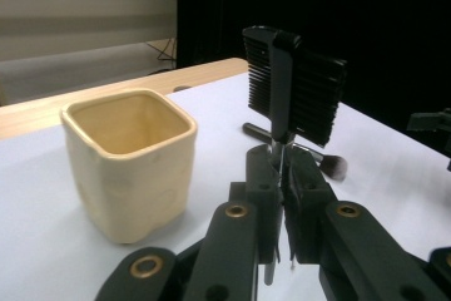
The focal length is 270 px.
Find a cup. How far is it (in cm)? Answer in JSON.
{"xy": [132, 161], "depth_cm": 17.9}
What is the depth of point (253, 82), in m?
0.099
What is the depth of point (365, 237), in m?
0.061
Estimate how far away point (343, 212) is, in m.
0.070
